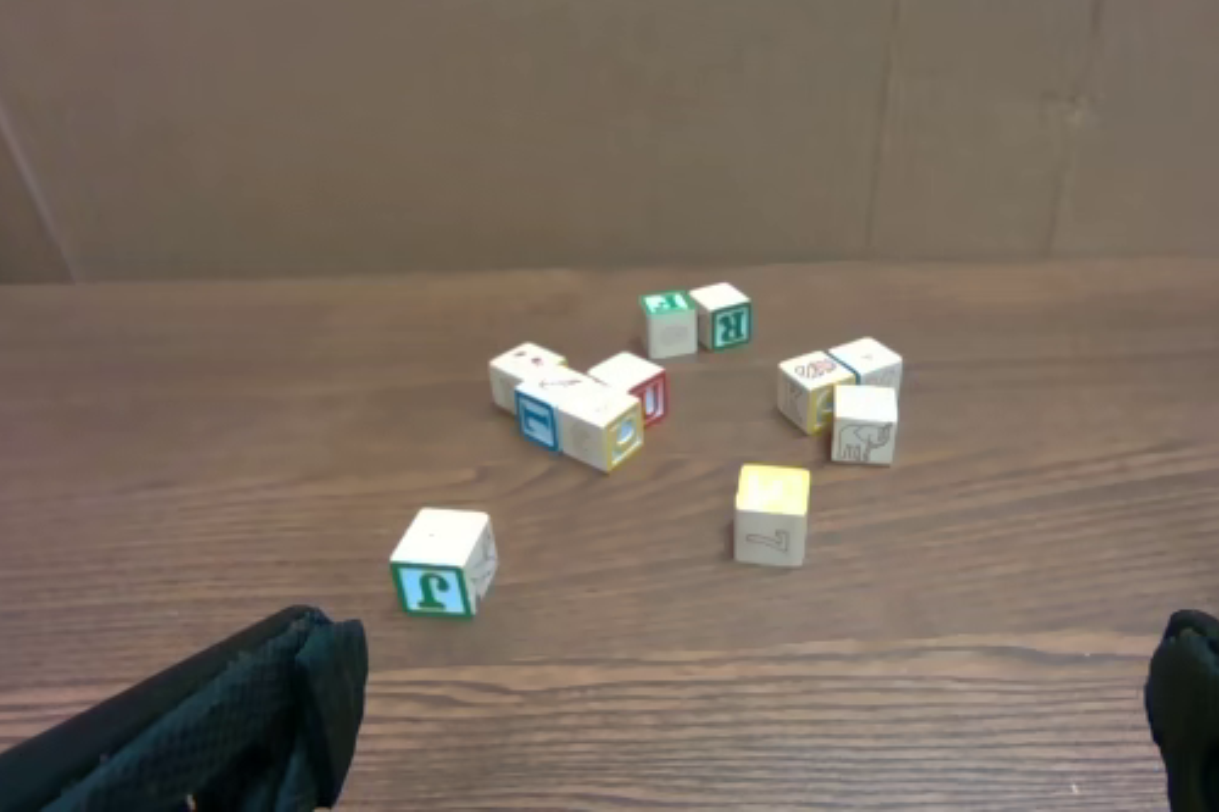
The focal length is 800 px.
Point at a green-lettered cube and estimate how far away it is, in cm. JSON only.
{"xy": [444, 554], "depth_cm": 30.1}
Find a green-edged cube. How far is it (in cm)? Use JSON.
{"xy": [666, 308], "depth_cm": 48.2}
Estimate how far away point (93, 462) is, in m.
0.40
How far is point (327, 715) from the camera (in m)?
0.09
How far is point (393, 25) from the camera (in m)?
0.55
